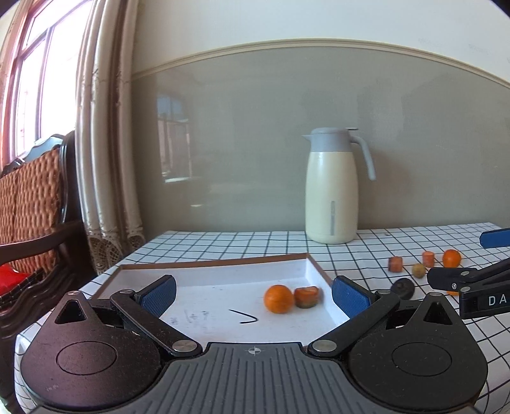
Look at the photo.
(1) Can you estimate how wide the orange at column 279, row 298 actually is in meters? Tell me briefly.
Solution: I'd put it at 0.040 m.
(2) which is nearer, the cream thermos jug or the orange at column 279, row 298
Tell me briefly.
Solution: The orange is nearer the lens.
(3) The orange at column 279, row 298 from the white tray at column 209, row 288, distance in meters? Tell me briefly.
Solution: Straight line: 0.136 m.
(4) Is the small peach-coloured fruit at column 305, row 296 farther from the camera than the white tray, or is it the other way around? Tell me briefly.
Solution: the white tray
